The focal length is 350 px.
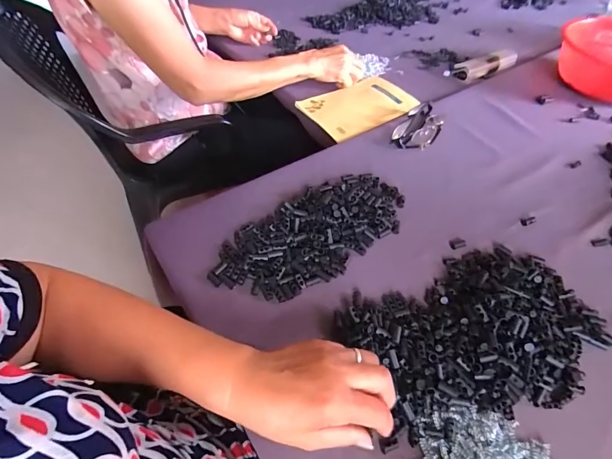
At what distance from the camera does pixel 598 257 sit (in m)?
0.454

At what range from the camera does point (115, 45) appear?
615mm

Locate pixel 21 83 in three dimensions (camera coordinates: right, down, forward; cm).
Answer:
(-179.9, -92.7, 221.2)

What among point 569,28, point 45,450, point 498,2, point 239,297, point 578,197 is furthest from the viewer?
point 498,2

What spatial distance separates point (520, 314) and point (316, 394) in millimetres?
245

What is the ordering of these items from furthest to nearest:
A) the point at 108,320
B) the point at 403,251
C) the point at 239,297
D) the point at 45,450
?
the point at 403,251 → the point at 239,297 → the point at 108,320 → the point at 45,450

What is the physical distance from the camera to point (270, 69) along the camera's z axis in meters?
0.638

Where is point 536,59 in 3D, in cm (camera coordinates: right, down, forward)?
(53.1, -39.2, 80.5)

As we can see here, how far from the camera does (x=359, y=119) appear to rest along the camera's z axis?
0.650m

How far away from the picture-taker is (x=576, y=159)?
57.7 centimetres

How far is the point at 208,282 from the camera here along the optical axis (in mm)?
408

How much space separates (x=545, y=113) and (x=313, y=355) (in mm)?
672

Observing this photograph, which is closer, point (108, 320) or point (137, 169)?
point (108, 320)

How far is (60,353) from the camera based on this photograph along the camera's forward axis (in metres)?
0.281

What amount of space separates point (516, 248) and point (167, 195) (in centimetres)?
74.3

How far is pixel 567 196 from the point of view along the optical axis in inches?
20.43

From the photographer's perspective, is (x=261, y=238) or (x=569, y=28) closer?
(x=261, y=238)

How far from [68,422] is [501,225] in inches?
20.00

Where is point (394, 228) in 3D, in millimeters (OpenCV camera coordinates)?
(118, -2, 465)

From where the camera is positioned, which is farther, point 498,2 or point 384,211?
point 498,2

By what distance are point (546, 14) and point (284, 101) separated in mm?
965

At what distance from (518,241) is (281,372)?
36.8 centimetres

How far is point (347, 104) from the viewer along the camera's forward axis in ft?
2.205
